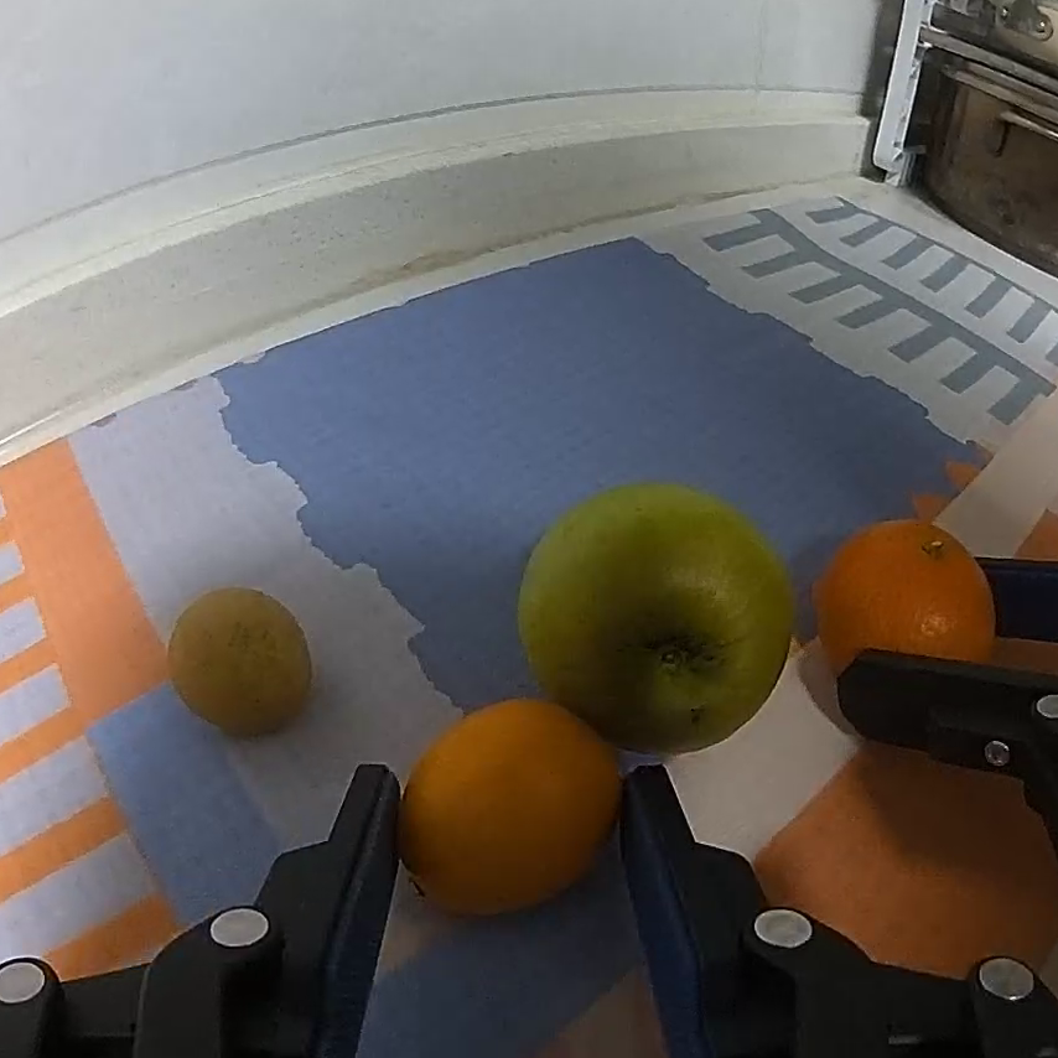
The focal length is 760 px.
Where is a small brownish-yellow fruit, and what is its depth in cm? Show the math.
Location: (240, 659)
Opposite edges: (227, 587), (252, 739)
Apparent size = √((252 − 227)² + (739 − 587)²) = 154 px
Real size ≈ 2.9 cm
Distance from the camera = focal length × real size ÷ apparent size = 760 × 2.9 ÷ 154 = 14.3 cm
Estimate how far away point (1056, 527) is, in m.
0.20
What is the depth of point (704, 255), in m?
0.30
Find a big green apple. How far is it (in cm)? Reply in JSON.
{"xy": [655, 616], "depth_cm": 11.7}
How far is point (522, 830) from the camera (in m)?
0.11
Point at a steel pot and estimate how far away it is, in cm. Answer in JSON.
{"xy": [1052, 186], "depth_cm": 32.3}
